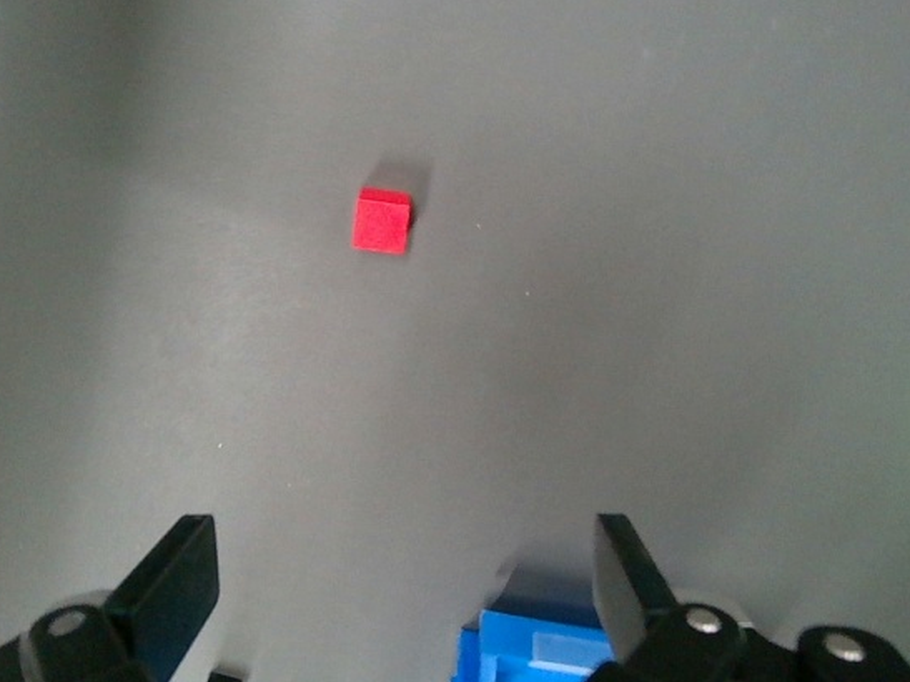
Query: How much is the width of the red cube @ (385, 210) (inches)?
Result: 1.4in
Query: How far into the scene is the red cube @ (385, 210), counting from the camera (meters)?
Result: 0.449m
